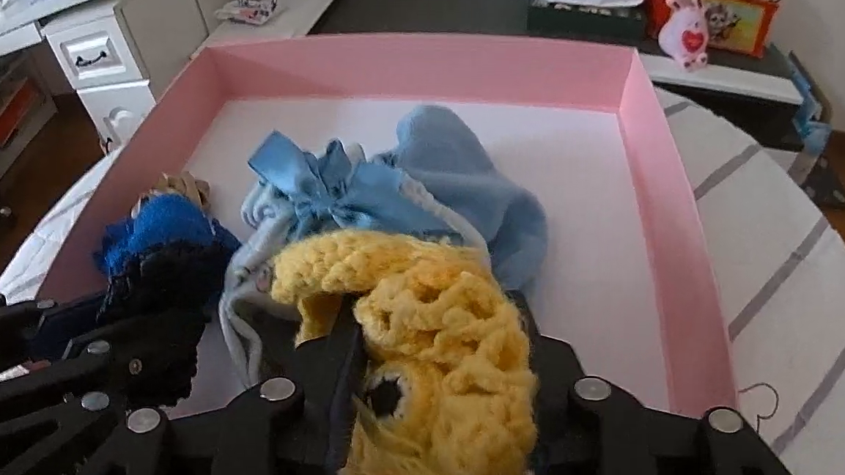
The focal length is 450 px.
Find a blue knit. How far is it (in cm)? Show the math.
Position in the image: (441, 152)
Edges: (400, 122), (541, 262)
Size in pixels = √((541 - 400)² + (262 - 122)²) = 199 px
True size ≈ 8.0 cm
Depth = focal length · true size / size in pixels = 450 · 8.0 / 199 = 18.1 cm
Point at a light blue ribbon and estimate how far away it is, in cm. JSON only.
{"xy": [331, 192], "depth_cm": 13.2}
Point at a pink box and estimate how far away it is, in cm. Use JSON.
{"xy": [572, 119], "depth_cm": 26.4}
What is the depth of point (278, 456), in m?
0.063
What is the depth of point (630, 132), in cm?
24.1
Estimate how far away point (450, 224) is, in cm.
13.7
